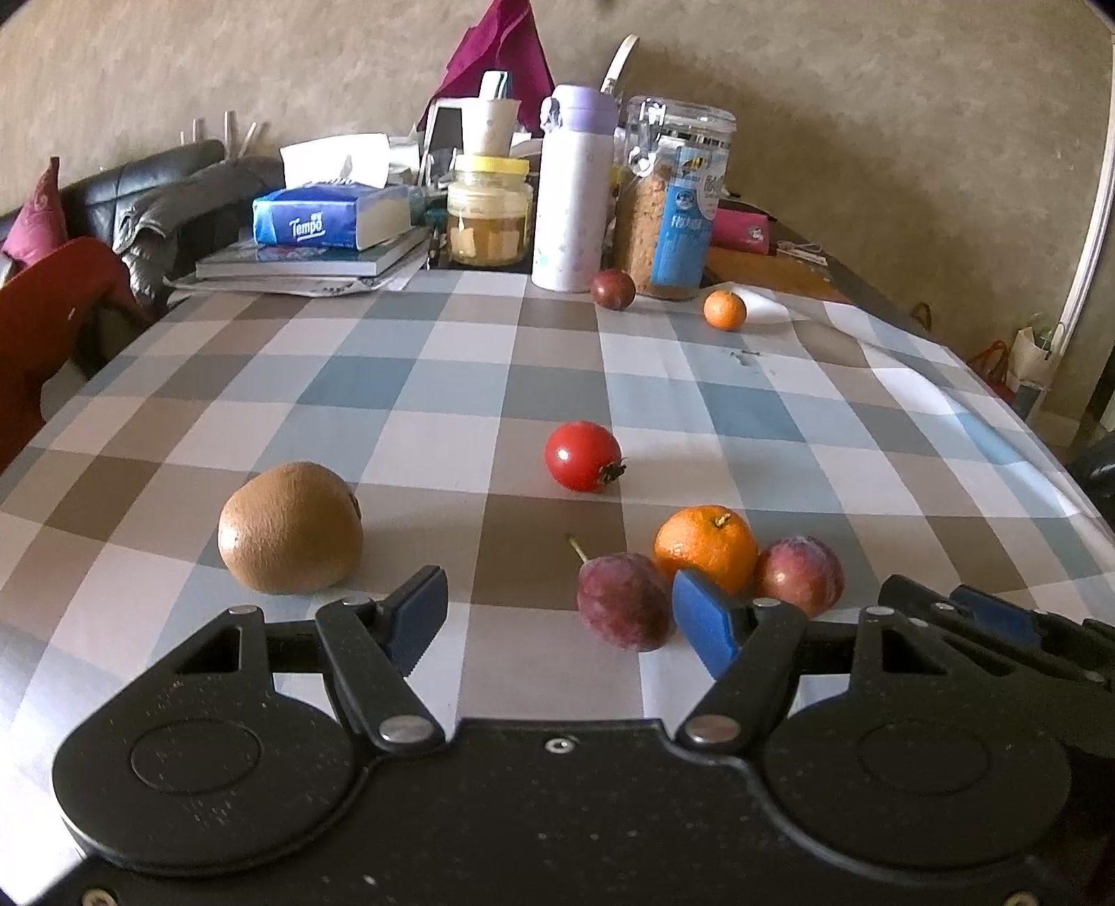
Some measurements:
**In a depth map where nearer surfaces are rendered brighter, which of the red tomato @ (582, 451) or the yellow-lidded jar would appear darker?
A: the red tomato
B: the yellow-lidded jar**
B

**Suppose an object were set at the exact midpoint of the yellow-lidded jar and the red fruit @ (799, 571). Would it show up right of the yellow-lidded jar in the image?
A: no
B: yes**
B

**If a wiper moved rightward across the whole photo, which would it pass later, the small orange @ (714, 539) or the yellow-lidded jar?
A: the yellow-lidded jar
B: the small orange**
B

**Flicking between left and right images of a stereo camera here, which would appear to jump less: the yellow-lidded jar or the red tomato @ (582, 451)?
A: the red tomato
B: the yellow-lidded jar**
B

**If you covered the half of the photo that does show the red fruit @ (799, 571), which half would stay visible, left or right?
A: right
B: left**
B

